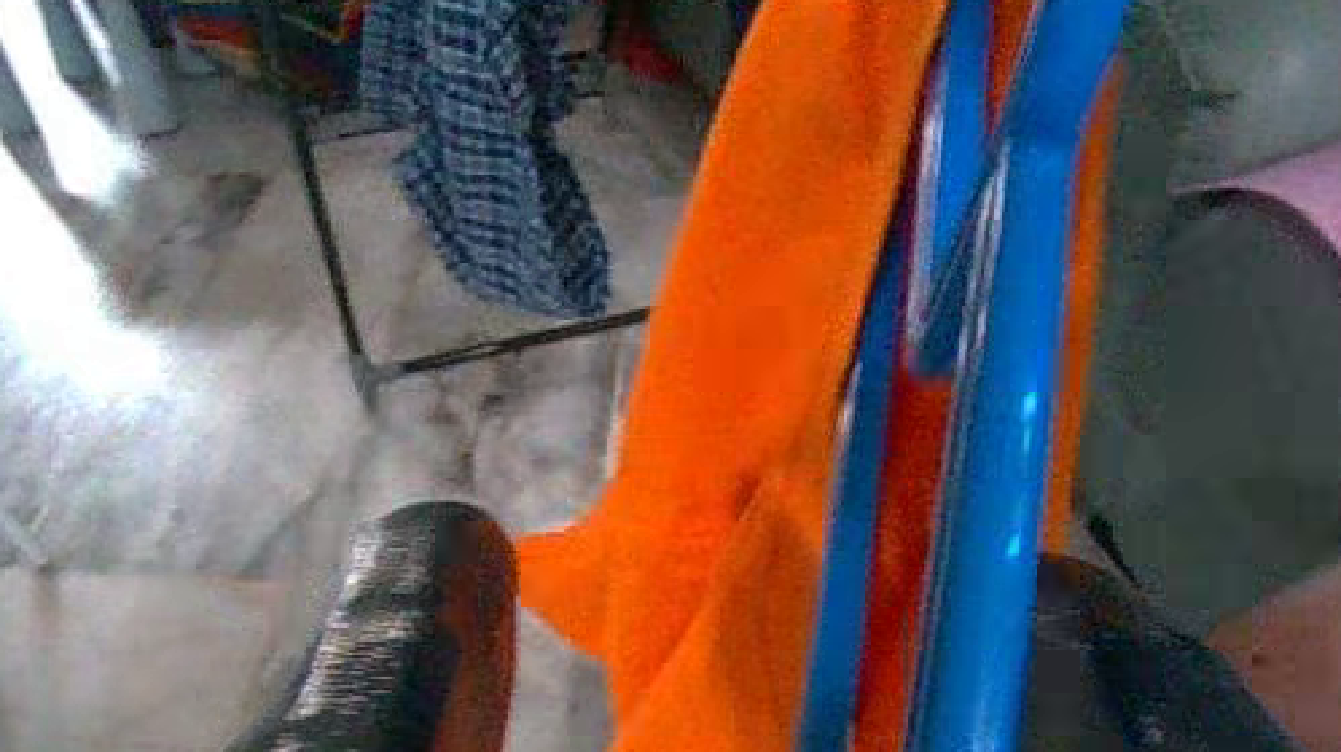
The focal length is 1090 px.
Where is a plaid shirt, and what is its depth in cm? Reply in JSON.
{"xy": [479, 76], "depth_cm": 72.0}
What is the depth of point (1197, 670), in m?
0.072
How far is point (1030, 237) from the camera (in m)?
0.083
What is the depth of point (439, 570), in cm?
8.3
